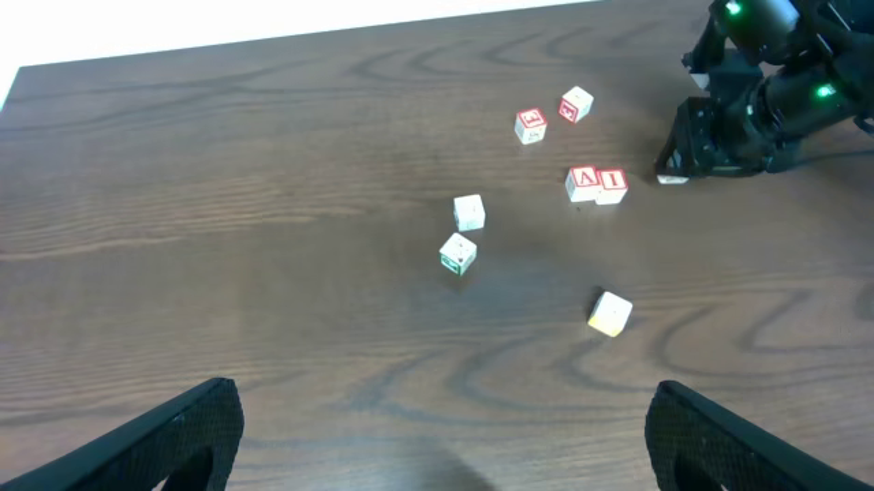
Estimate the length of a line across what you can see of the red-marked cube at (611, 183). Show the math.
Physical size ≈ 4.0 cm
Opposite edges: (611, 169), (611, 203)
Size in pixels = 203 − 169 = 34 px
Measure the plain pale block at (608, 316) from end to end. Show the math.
Physical size ≈ 3.9 cm
Opposite edges: (601, 332), (618, 297)
Size in pixels = √((618 − 601)² + (332 − 297)²) = 39 px
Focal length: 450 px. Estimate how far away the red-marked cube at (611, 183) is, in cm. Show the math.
Distance from the camera = focal length × physical size ÷ size in pixels = 450 × 4.0 ÷ 34 = 52.9 cm
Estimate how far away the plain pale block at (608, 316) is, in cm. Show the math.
Distance from the camera = focal length × physical size ÷ size in pixels = 450 × 3.9 ÷ 39 = 45.0 cm
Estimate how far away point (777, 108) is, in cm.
32.4
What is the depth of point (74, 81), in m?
0.660
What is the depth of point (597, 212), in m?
0.536
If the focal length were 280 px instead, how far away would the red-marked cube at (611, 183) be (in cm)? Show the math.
Distance from the camera = focal length × physical size ÷ size in pixels = 280 × 4.0 ÷ 34 = 32.9 cm
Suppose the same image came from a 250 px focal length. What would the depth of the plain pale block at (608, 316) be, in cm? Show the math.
Distance from the camera = focal length × physical size ÷ size in pixels = 250 × 3.9 ÷ 39 = 25.0 cm
